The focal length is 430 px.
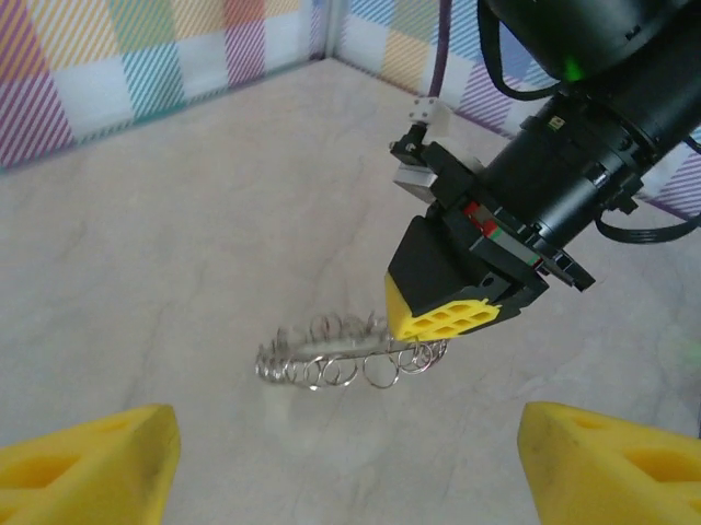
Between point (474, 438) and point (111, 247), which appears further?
point (111, 247)

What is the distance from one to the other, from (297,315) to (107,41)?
42.4 centimetres

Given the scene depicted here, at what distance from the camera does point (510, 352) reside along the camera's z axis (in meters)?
0.405

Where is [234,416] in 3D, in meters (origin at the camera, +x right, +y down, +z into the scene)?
(-0.084, 0.116, 0.328)

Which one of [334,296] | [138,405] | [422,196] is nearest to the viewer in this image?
[422,196]

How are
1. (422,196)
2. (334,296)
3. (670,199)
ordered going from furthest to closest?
(670,199)
(334,296)
(422,196)

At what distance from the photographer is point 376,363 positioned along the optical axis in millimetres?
377

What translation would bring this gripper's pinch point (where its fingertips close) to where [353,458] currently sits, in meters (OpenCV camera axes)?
(0.006, 0.110, 0.225)

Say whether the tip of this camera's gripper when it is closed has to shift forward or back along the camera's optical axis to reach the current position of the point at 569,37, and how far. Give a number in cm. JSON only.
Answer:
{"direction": "forward", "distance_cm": 6.3}

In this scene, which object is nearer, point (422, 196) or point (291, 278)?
point (422, 196)

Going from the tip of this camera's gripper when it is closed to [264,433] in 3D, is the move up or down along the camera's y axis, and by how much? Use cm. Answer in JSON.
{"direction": "down", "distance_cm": 9.2}

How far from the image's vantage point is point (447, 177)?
199 millimetres

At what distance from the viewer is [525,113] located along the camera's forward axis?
71.6cm

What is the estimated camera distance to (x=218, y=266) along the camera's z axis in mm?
429

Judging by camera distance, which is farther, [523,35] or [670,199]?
[670,199]

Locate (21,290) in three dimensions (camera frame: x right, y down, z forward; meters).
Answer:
(-0.286, 0.023, 0.377)

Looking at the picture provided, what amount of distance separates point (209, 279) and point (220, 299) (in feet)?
0.088

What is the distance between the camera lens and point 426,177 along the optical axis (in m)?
0.268

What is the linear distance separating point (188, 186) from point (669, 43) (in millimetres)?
461

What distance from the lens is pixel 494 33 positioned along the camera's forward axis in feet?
0.641

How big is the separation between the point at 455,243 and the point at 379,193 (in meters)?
0.340

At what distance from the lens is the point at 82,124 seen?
0.549 m

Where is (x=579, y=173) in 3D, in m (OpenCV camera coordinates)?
(0.102, -0.039, 0.185)

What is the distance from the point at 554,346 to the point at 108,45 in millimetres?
619

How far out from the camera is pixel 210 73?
0.673 m

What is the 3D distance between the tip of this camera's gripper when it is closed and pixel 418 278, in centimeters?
14.1

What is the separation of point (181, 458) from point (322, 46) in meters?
0.796
